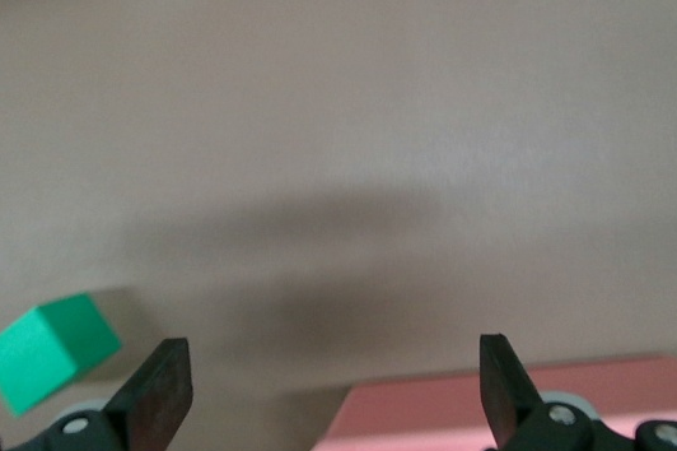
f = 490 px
finger-to-green cube at <61, 338> gap ... 239 millimeters
the pink tray at <411, 423> approach depth from the jaw tips ... 83 millimeters
side offset from the jaws to the pink tray at <411, 423> ... Right: 34 millimeters
